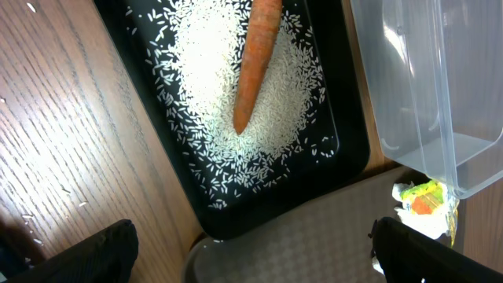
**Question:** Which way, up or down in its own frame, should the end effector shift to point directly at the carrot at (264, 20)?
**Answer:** Up

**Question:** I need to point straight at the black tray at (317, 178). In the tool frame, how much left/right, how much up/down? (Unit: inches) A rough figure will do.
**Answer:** Right by 3in; down by 4in

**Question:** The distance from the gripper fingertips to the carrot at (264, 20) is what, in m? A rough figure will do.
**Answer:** Approx. 0.18m

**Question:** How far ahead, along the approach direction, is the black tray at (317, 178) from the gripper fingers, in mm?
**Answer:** Approx. 175mm

